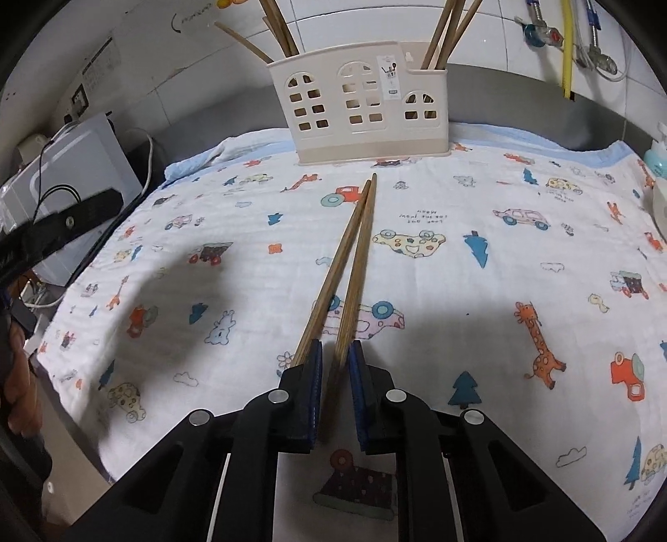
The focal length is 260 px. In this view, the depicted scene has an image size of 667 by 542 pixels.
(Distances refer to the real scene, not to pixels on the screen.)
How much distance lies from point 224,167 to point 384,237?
1.115ft

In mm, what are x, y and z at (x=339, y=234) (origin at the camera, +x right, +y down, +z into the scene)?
(5, -37, 191)

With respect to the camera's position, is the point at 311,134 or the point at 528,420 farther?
the point at 311,134

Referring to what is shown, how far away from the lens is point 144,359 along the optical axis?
14.9cm

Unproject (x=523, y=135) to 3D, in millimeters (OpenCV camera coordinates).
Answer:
(309, -241, 277)

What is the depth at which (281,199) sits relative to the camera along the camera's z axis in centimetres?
24.6

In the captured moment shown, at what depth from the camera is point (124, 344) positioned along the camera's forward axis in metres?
0.163

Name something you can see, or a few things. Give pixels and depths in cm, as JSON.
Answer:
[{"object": "caddy", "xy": [358, 102], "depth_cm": 22.3}, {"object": "cloth", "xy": [479, 325], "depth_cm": 12.0}]

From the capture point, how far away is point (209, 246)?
222 millimetres

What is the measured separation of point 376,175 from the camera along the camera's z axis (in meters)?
0.242

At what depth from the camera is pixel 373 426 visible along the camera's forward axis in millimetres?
69

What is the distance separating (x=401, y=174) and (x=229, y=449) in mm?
258

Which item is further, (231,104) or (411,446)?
(231,104)

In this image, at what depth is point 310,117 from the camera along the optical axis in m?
0.247

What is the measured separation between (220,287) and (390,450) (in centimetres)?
16.2

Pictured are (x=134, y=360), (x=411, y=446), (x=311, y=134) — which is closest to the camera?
(x=411, y=446)

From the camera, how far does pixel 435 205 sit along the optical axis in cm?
19.2

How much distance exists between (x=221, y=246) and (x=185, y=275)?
0.042m
